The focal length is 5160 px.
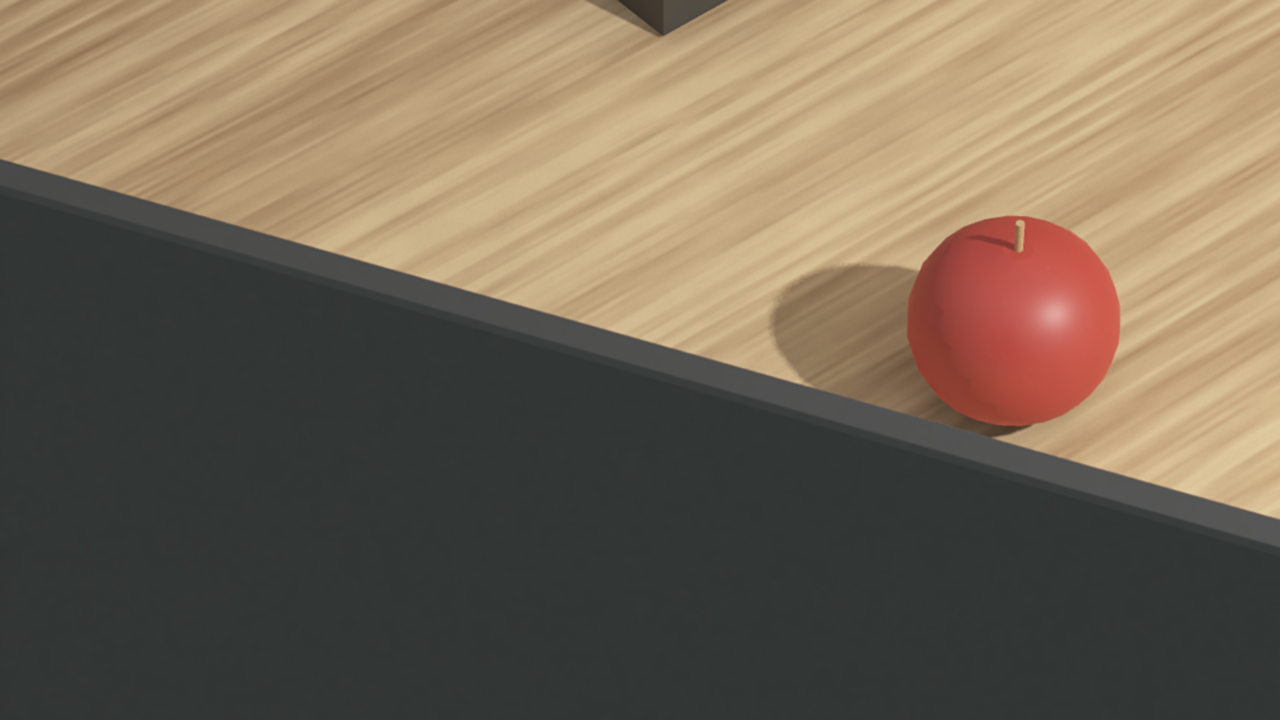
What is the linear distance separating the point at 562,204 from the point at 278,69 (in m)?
0.108

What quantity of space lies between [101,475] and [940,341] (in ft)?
1.818

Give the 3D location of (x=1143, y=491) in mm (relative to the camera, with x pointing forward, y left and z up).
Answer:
(847, -83, -22)

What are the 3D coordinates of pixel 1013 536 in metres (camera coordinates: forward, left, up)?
(0.859, -0.062, -0.029)

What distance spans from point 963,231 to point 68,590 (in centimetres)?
55.2

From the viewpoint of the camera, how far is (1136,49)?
161.0cm

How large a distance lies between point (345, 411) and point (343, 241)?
648 mm

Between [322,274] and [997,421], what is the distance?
0.613m

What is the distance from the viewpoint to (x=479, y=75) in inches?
63.07

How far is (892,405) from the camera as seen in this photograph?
4.920 feet

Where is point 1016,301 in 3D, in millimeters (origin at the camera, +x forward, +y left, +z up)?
(1455, -106, 16)

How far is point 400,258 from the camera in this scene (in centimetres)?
154.4

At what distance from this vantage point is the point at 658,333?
152.1 centimetres

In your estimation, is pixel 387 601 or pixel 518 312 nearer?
pixel 518 312

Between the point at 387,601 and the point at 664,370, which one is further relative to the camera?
the point at 387,601

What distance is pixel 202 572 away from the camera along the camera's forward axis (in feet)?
3.115

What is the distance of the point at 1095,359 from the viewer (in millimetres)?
1466

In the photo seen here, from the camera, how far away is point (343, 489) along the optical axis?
0.918 metres

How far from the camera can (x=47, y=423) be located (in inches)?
36.91

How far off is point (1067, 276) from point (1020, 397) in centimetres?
3.7
